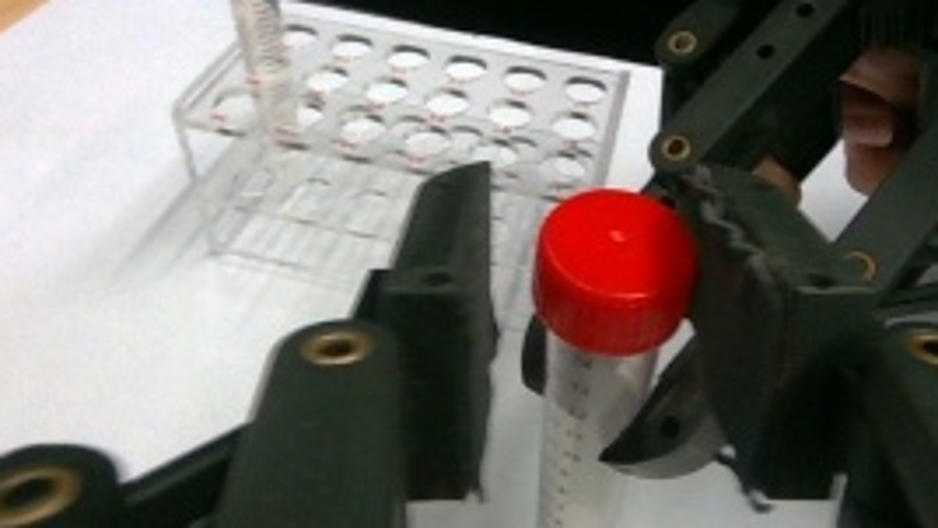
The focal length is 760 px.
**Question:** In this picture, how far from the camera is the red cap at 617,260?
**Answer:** roughly 9.7 cm

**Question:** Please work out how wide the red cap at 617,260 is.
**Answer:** roughly 2.0 cm

